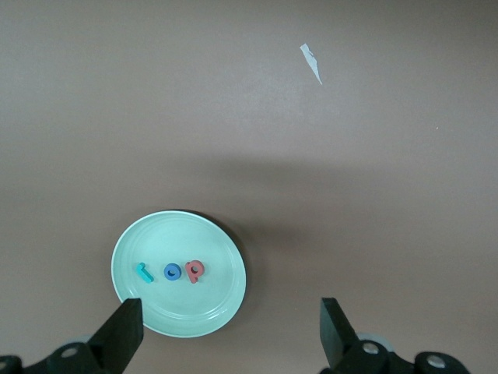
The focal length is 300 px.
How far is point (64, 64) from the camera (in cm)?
41.1
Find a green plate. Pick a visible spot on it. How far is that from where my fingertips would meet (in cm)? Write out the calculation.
Where the fingertips would meet: at (232, 304), depth ≈ 16.4 cm
Green plate: at (182, 308), depth ≈ 46.4 cm
Forward = object depth - fingertip depth = 46.4 - 16.4 = 30.0 cm
Right of the fingertips ≈ -9.6 cm
Down from the fingertips ≈ 11.9 cm
Total distance = √(forward² + right² + down²) = √(30.0² + (-9.6)² + 11.9²) = 33.7 cm
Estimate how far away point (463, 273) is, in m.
0.42
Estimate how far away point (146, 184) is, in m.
0.43
